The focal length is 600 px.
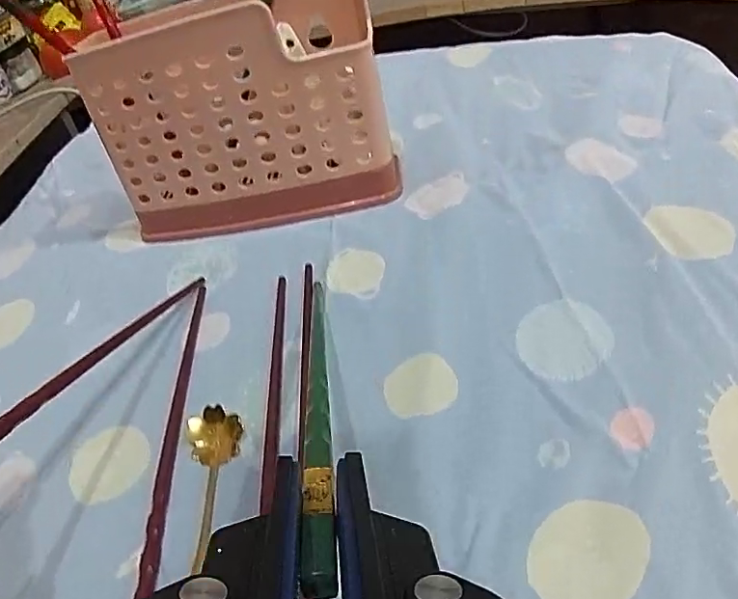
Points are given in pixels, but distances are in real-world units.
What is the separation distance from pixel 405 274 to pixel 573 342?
0.099m

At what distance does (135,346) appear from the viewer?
0.324 m

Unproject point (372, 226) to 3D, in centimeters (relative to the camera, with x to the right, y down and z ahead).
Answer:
(0.3, -4.4, 35.7)

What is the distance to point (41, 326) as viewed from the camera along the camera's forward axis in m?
0.359

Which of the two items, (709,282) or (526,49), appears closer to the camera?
(709,282)

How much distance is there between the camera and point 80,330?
348 millimetres

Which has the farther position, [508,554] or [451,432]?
[451,432]

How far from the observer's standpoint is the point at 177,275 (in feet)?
1.195

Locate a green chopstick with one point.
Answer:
(316, 404)

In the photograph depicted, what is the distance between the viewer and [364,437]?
0.251 metres

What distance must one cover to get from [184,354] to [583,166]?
0.265 metres

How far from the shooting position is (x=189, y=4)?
34.5 centimetres

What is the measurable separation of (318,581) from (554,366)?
17.7cm

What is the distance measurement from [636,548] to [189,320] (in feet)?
0.846

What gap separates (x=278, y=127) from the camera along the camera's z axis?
1.128 ft

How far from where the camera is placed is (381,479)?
0.771ft

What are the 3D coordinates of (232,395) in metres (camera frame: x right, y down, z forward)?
(-0.066, 0.047, 0.284)

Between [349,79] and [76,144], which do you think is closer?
[349,79]
